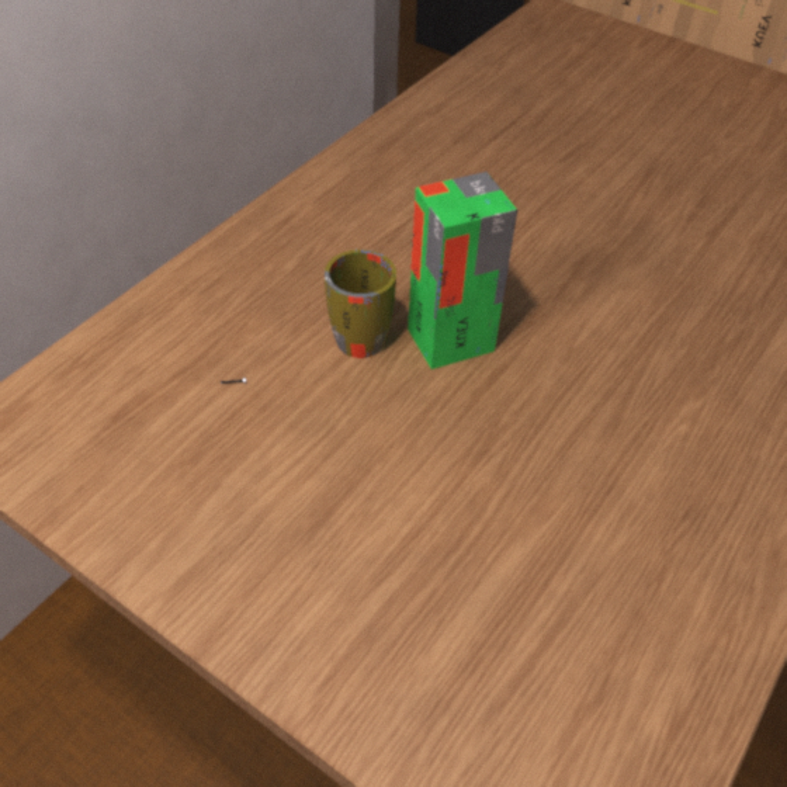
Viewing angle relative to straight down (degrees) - 41 deg
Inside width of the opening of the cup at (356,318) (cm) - 5.7 cm
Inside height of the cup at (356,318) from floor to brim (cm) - 8.6 cm
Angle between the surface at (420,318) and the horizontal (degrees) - 90 deg
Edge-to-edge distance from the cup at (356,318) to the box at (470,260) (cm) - 1.7 cm
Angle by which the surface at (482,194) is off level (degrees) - 0 deg
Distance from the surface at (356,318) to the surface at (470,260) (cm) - 11.7 cm
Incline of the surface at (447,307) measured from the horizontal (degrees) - 90 deg
